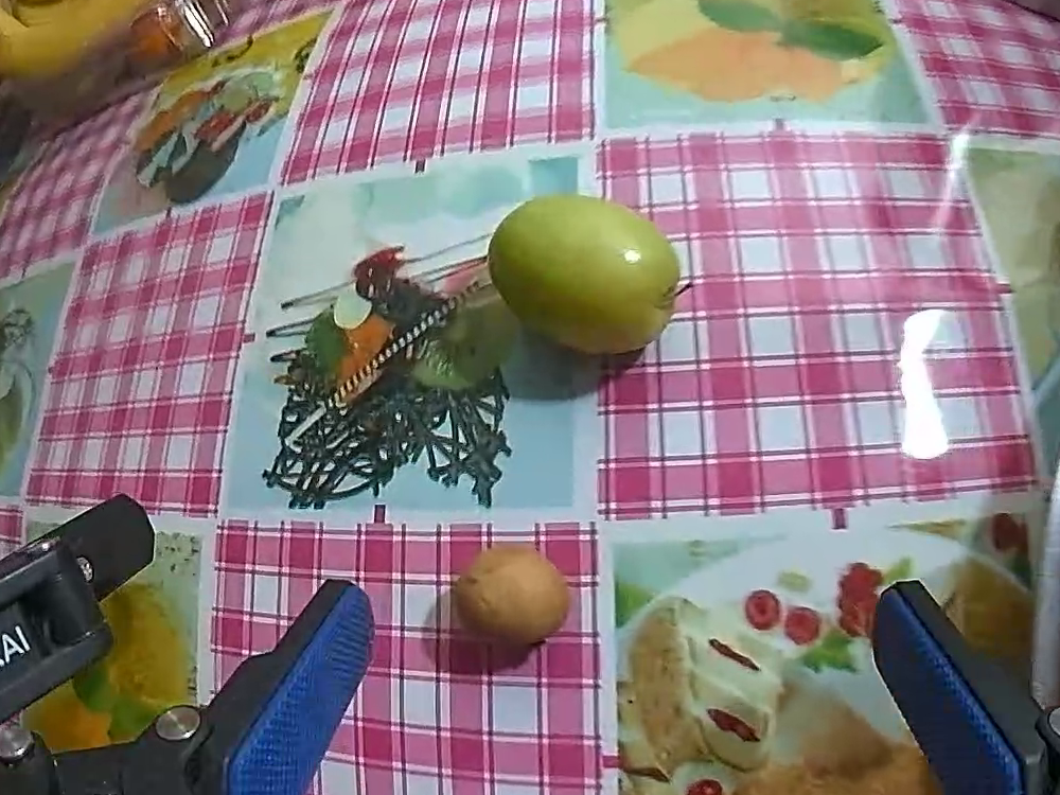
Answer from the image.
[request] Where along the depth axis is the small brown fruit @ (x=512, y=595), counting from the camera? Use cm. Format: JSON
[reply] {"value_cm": 13.6}
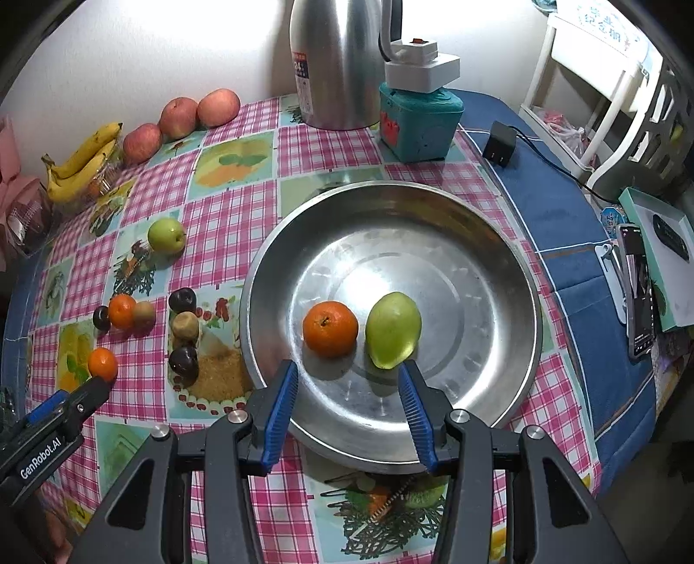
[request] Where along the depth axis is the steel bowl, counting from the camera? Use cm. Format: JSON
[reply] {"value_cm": 23.4}
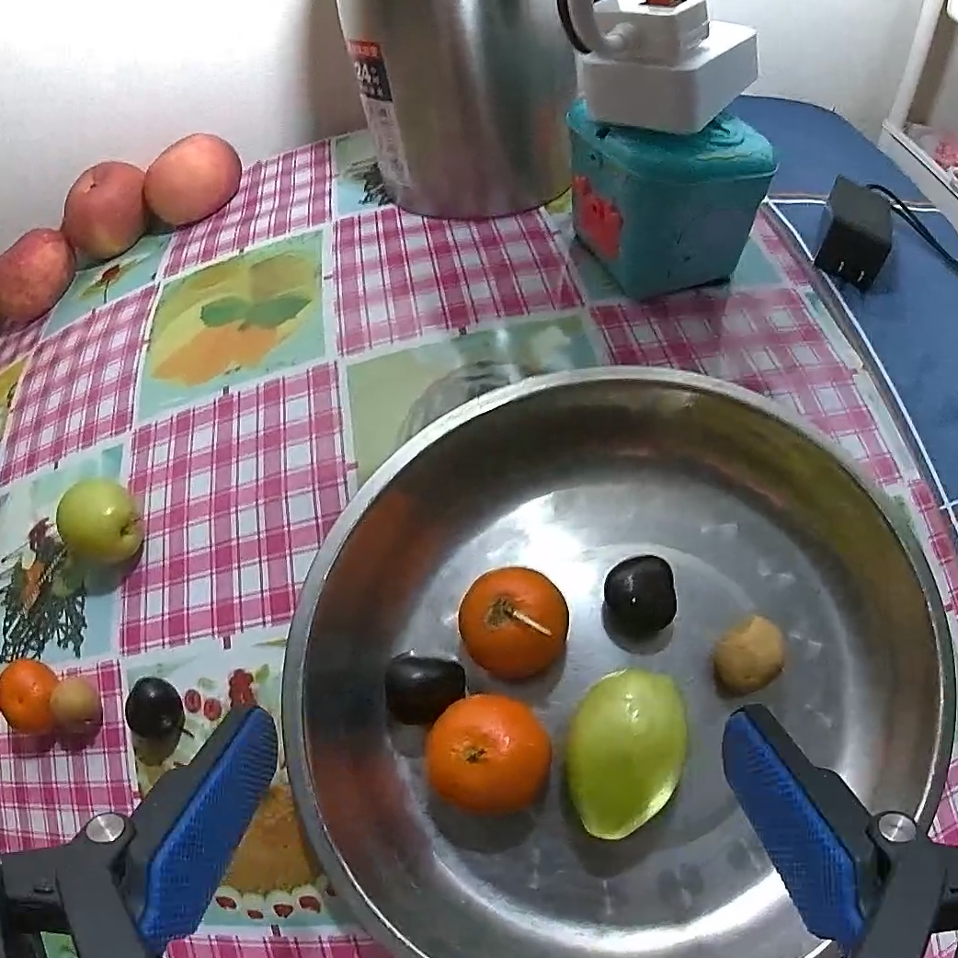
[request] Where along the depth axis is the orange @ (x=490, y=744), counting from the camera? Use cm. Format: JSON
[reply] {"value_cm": 15.8}
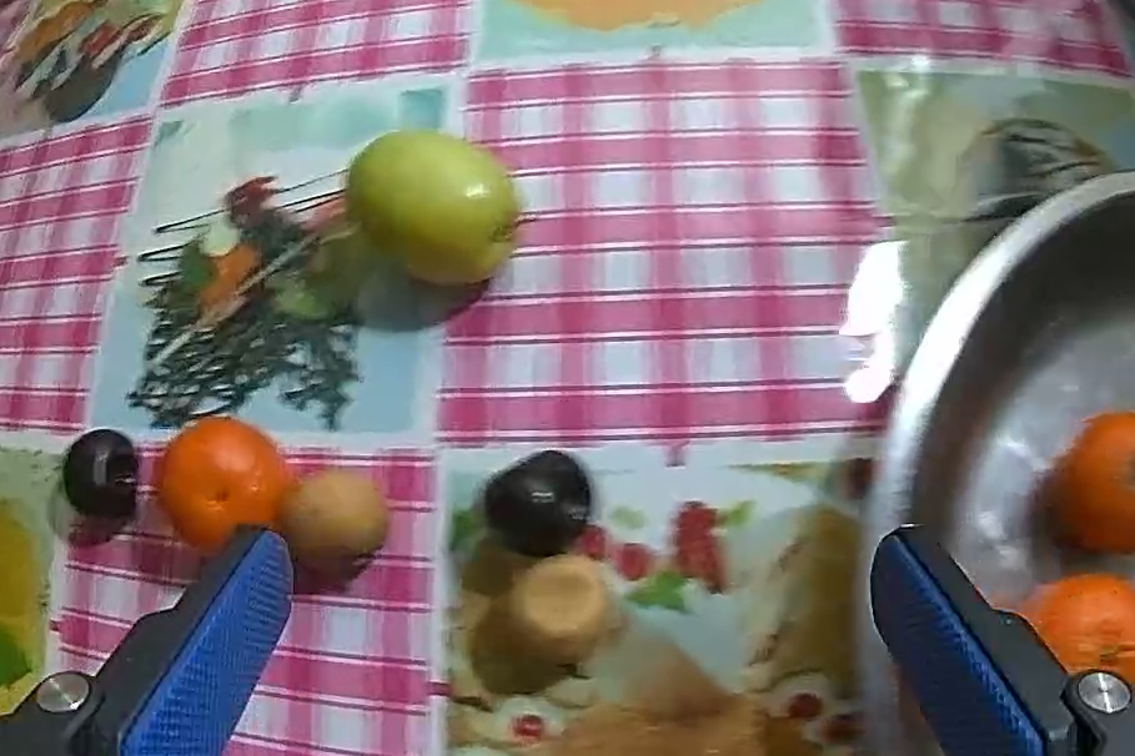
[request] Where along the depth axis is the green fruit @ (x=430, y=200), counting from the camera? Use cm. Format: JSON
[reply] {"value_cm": 18.1}
